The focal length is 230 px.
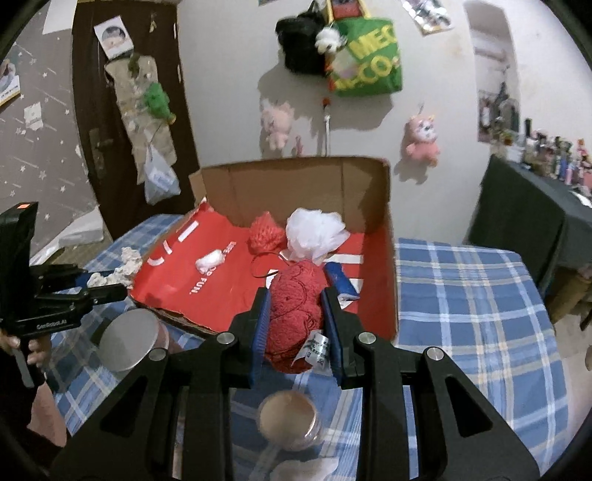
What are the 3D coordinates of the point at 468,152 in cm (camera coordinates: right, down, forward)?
(91.8, -43.6, 88.2)

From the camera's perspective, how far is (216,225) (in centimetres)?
45.2

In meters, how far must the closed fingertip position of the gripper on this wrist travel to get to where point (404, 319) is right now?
0.185

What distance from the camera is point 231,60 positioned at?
3.375 ft

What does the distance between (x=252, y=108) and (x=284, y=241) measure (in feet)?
3.627

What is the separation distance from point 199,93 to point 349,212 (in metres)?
1.425

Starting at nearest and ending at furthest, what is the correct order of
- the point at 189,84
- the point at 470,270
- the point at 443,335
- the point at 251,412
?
the point at 251,412, the point at 443,335, the point at 470,270, the point at 189,84

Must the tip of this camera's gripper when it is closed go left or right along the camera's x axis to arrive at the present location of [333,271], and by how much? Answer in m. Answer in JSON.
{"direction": "right", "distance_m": 0.053}

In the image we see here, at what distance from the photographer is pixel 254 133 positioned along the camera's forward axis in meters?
1.266

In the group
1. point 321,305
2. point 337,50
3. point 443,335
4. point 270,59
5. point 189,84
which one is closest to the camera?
point 321,305

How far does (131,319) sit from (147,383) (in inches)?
4.21

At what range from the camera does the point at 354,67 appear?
74.0 centimetres

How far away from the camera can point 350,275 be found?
0.320m

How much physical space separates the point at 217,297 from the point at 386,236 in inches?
10.10

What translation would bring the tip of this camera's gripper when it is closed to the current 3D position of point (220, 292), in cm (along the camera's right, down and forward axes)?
(-10.9, 4.7, 18.7)

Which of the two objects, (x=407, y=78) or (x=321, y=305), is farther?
(x=407, y=78)

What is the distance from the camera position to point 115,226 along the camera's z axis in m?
0.931

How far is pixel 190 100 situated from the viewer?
4.121 feet

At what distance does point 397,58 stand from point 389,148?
19.27 inches

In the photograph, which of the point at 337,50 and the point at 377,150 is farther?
the point at 377,150

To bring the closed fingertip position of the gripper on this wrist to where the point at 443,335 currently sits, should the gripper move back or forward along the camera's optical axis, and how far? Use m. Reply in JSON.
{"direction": "forward", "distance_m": 0.077}

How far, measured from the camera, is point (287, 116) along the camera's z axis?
1093mm

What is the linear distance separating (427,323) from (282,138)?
111.2cm

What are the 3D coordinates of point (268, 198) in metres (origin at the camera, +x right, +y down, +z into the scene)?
(-0.049, -0.070, 0.425)

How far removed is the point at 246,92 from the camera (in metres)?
1.128

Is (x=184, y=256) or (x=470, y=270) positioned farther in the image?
(x=184, y=256)

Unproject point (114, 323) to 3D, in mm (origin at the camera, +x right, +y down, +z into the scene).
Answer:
(-134, 65, 122)
